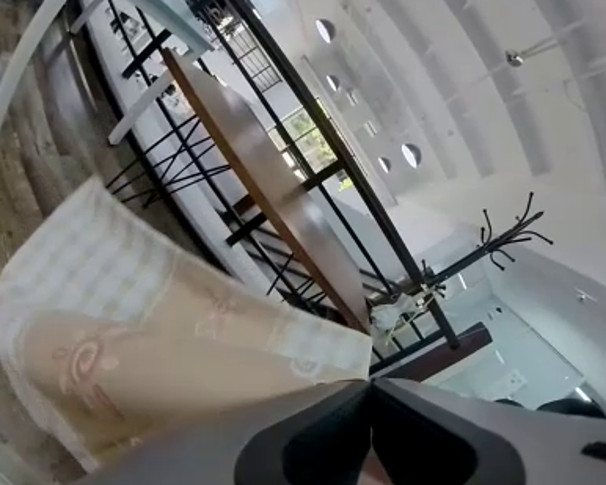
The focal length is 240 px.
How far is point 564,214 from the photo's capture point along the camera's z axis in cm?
173.2

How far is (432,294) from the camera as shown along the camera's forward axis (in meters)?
1.063

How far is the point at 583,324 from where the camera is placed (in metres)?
1.783

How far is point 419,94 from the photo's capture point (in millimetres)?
4632

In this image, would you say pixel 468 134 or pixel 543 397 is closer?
pixel 543 397

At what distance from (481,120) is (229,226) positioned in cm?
477.3

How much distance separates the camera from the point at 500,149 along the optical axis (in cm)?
341.1

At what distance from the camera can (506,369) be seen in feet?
8.340

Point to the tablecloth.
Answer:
[135,324]

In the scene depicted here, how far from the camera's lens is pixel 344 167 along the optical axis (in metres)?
1.304

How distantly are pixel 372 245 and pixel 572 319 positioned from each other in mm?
3392

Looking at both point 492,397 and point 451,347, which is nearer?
point 451,347

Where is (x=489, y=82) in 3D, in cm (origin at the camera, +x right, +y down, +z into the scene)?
(283.6, -280.9, 279.9)

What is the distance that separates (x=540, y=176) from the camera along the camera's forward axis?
266.9 centimetres

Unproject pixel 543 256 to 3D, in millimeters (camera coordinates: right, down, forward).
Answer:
(2352, 79, 1591)

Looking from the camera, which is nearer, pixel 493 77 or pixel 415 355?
pixel 415 355

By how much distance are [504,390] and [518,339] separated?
39.68 inches

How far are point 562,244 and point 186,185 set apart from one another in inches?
128.81
